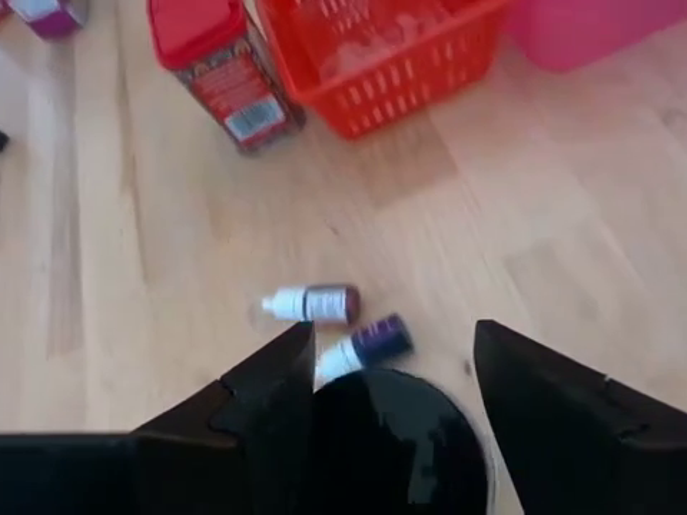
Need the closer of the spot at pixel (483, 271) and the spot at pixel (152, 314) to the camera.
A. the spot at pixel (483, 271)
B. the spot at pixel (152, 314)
A
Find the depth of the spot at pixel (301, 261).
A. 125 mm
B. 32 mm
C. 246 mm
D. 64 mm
C
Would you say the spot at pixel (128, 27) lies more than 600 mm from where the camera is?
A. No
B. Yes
A
